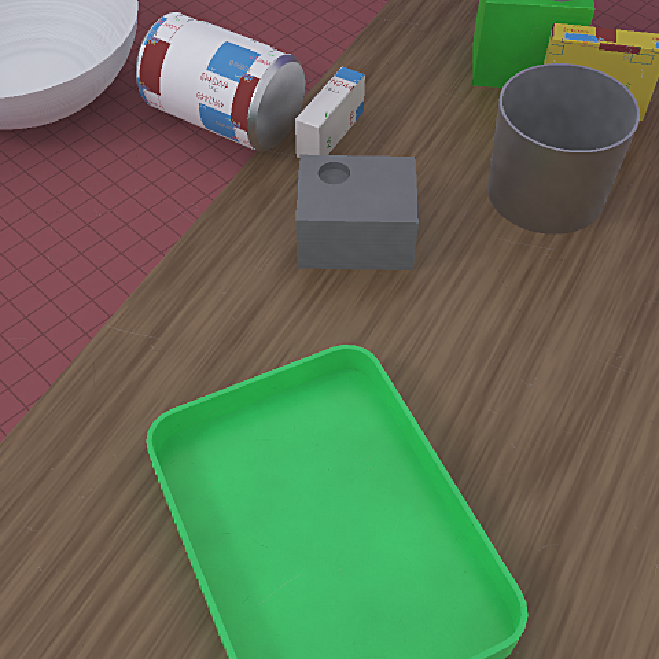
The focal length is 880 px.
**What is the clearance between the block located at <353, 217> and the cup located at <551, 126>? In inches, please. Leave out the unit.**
2.2

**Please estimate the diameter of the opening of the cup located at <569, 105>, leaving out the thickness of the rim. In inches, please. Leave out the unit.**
3.4

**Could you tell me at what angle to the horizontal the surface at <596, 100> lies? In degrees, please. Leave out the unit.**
88

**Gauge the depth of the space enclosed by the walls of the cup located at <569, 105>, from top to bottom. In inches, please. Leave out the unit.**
3.0

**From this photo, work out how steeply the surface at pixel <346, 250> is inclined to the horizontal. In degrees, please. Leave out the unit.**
90

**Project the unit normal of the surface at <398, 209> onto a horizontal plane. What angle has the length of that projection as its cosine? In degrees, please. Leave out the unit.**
90

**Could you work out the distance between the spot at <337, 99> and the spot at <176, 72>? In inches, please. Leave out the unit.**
4.7

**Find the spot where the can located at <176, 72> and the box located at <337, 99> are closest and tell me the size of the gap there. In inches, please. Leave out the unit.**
0.6

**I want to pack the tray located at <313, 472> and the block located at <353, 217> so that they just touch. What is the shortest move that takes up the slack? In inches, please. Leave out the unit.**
3.2

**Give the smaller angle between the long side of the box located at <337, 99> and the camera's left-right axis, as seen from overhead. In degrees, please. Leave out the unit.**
61

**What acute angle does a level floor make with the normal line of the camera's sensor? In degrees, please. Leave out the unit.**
53

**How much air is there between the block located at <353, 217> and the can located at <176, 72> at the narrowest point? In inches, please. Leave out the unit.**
1.9

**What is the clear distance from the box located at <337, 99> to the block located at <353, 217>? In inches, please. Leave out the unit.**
1.6

